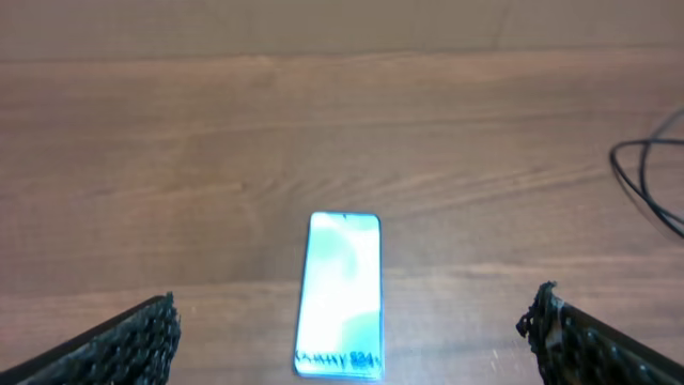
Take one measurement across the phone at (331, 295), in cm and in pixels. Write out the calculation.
Actual span ~ 7.3 cm
Edges: (301, 295), (381, 295)
Span in the image = 381 - 301 = 80 px
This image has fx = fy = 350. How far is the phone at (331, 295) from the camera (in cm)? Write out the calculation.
Depth = focal length * actual span / span in the image = 350 * 7.3 / 80 = 31.9 cm
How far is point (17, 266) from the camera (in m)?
0.336
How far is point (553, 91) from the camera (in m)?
0.513
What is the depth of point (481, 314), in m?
0.322
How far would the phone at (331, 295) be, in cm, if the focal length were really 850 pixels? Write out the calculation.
Depth = focal length * actual span / span in the image = 850 * 7.3 / 80 = 77.6 cm
